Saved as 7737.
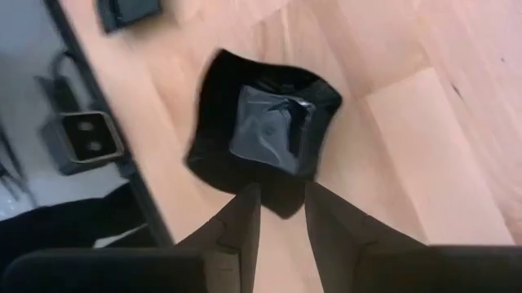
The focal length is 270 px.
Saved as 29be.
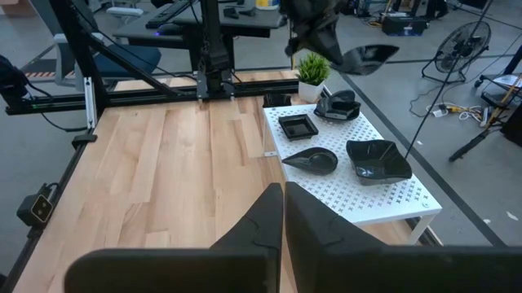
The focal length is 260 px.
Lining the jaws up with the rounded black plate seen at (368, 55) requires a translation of one hundred eighty-four millimetres to the right and forty-six millimetres up.
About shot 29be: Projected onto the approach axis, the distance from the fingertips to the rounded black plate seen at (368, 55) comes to three hundred ninety-nine millimetres.
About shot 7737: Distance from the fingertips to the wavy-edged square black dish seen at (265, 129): fifty-seven millimetres.
